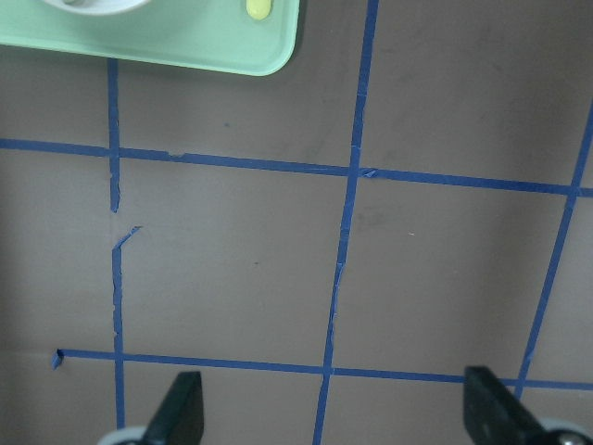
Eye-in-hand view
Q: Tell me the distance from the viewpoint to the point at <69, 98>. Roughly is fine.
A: about 42 cm
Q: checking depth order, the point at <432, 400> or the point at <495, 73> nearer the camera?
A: the point at <495, 73>
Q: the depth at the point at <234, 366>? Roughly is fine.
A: about 50 cm
